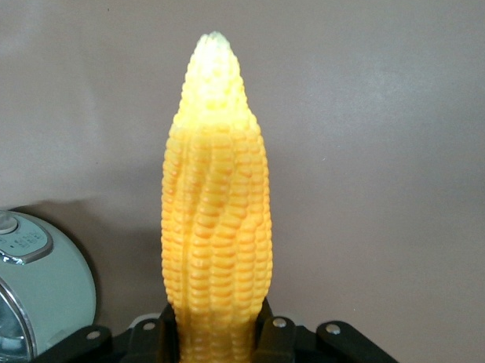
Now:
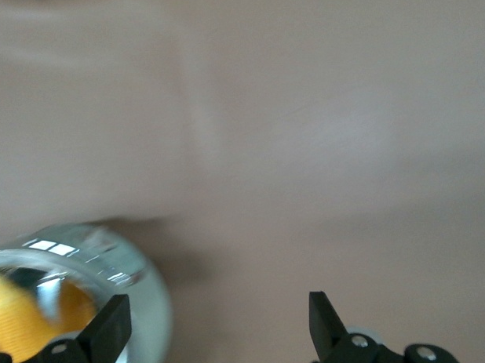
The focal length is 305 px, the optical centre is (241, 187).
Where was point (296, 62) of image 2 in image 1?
[199, 32]
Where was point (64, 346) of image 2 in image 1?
on the gripper
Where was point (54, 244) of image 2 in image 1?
out of view
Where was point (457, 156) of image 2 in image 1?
[390, 132]
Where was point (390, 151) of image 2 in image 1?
[308, 128]
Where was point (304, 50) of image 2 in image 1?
[208, 17]
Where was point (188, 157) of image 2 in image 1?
[99, 140]
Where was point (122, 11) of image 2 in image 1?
out of view
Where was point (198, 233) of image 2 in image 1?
[116, 212]
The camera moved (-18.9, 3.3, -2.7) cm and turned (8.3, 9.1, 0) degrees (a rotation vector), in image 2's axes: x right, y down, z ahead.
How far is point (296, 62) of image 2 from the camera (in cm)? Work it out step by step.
Match in image 1: (199, 32)
Lens distortion: small
Without the rotation = (199, 32) rotated by (-8.3, -9.1, 0) degrees = (152, 80)
Shift in x = 152 - 296 = -144 px
Pixels from centre = 152 - 241 = -89 px
Depth = (focal length * move right - pixels from centre * move ahead) / shift = (305 * (-18.9) - (-89) * (-2.7)) / (-144) = (-5764.5 - 240.3) / (-144) = -6004.8 / (-144) = 41.7 cm
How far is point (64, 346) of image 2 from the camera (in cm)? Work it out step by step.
Match in image 1: it moves with the camera, so can't triangulate
Depth by eye ≈ 10.3 cm
